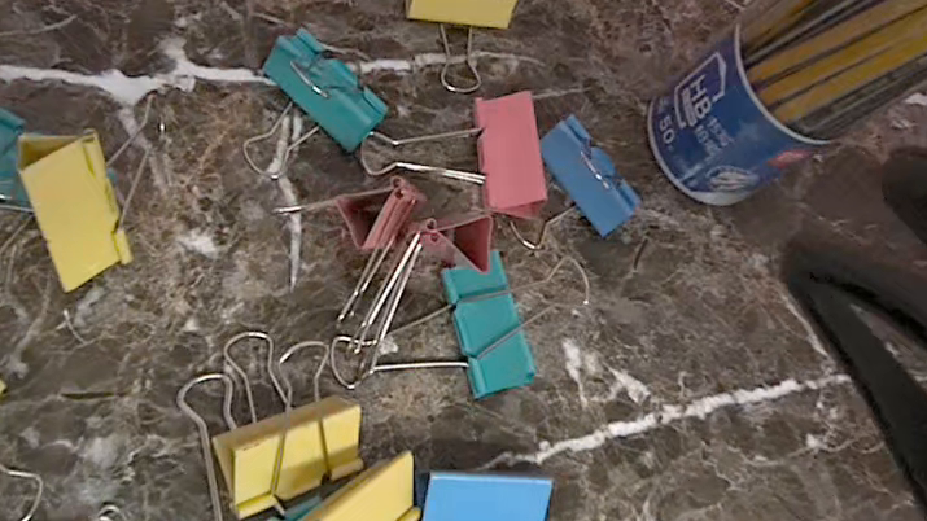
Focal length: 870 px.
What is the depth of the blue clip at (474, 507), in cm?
34.5
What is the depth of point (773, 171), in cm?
39.2
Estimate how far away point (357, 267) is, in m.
0.360
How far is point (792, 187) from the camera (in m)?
0.452
